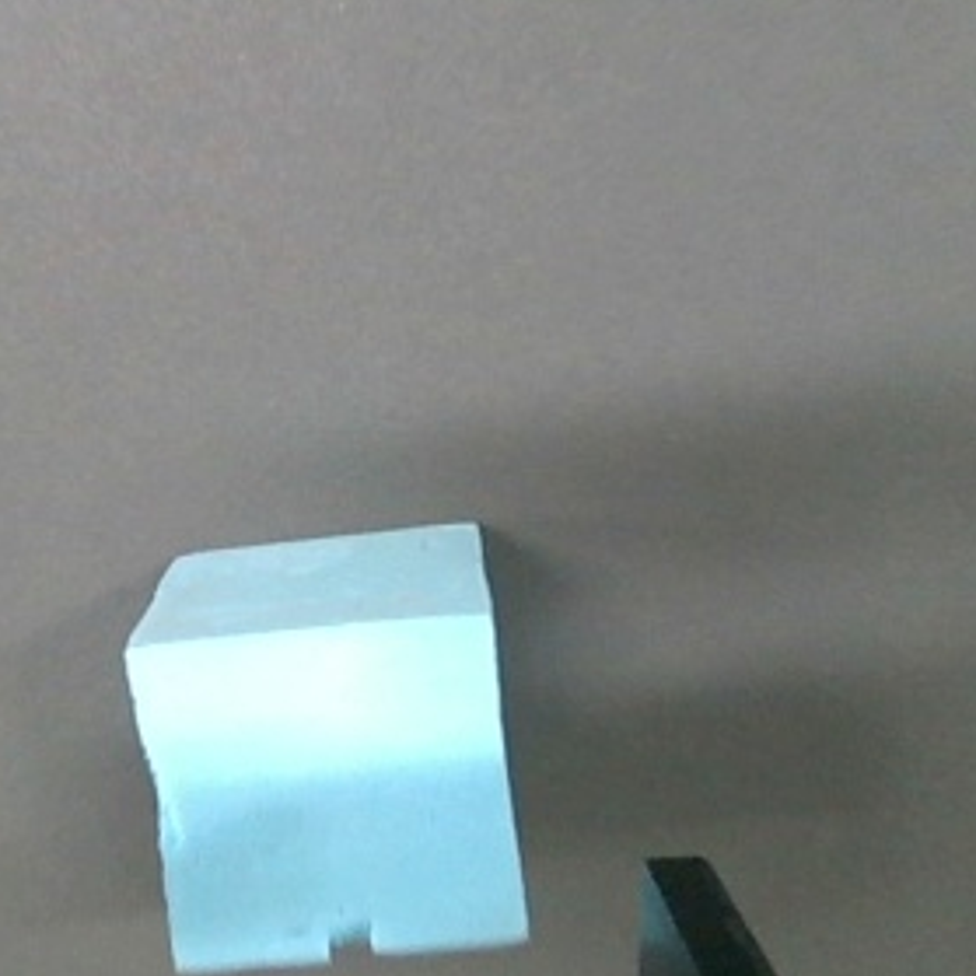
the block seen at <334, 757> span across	6 centimetres
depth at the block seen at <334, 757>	21 centimetres
